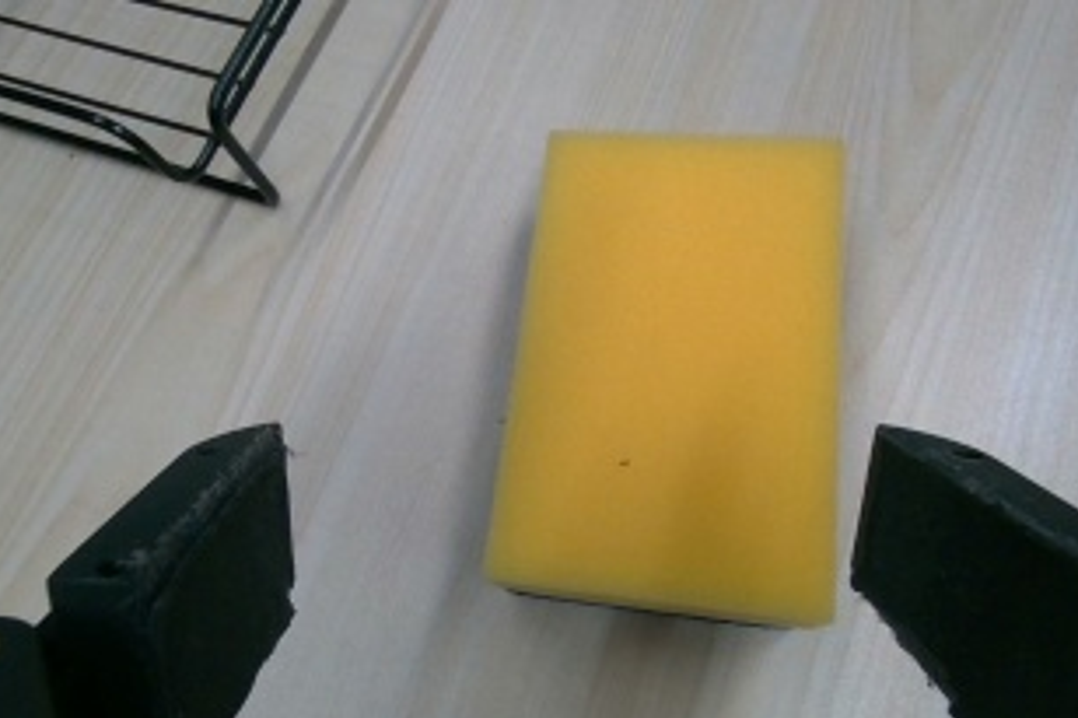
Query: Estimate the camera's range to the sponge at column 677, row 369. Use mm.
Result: Its depth is about 163 millimetres.
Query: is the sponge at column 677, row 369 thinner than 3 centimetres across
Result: No.
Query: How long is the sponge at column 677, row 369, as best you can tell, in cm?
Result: I'd put the sponge at column 677, row 369 at 10.8 centimetres.
